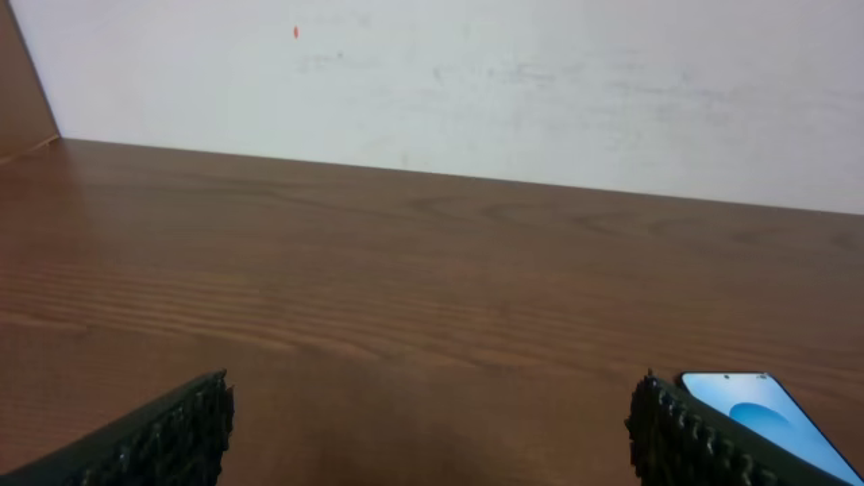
Tell me the sideways offset of the phone relative to the end effector. -> right by 21.8 cm
Advance the TCP 20 cm along its approach direction: would it remain short of the phone? (yes/no) -> no
